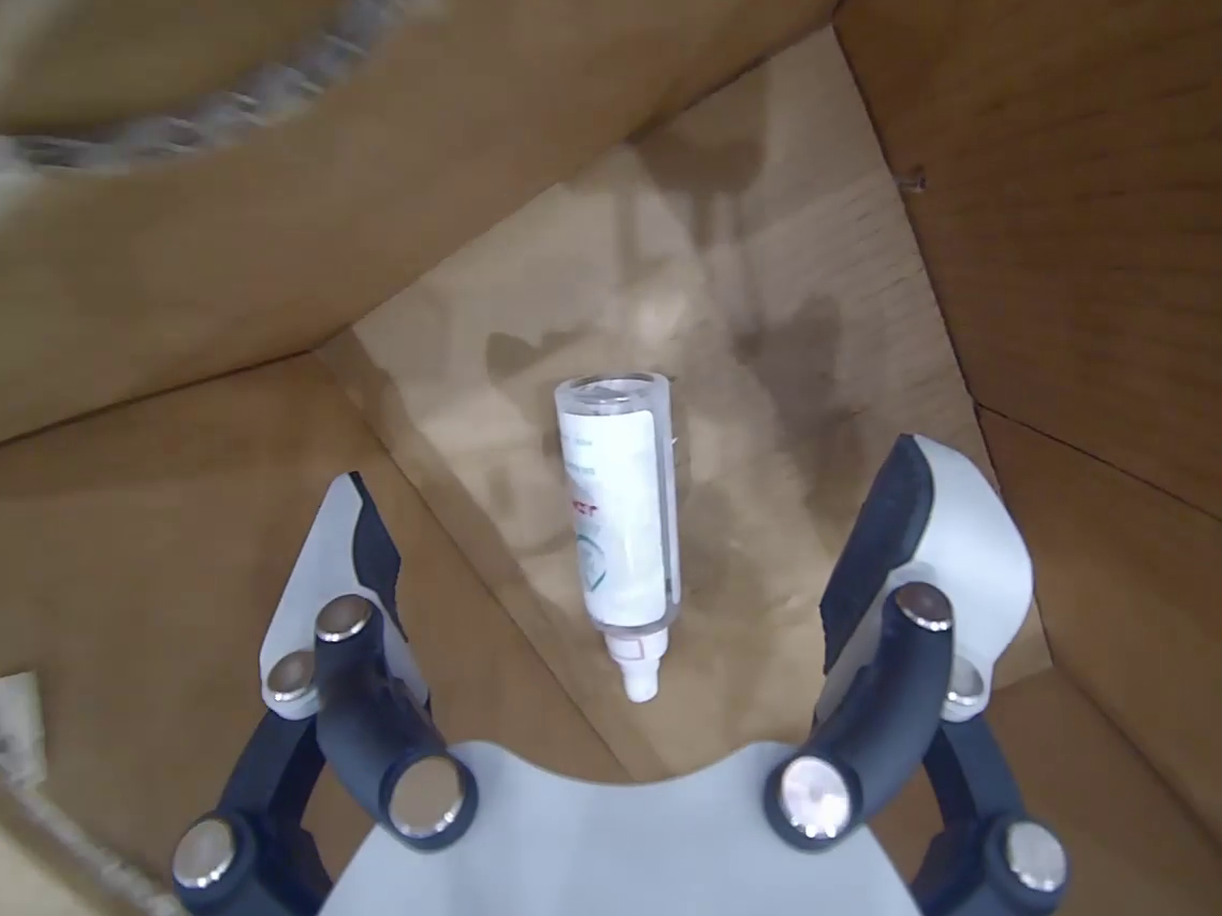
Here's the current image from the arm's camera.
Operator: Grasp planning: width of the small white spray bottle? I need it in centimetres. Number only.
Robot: 3.7
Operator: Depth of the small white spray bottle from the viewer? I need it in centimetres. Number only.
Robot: 18.0
